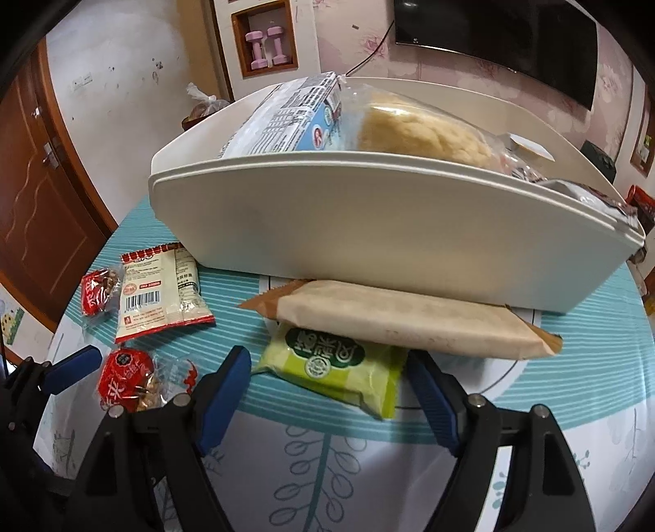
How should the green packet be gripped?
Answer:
Gently, so the contents aren't crushed.
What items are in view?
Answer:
Snack packets, a plastic bin, a table, a TV, dumbbells, a door.
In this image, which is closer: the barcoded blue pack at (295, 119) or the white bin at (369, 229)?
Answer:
The white bin
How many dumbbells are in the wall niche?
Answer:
There are two dumbbells in the wall niche.
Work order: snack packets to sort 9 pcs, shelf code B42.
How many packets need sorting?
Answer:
The work order says 9 pcs need sorting.
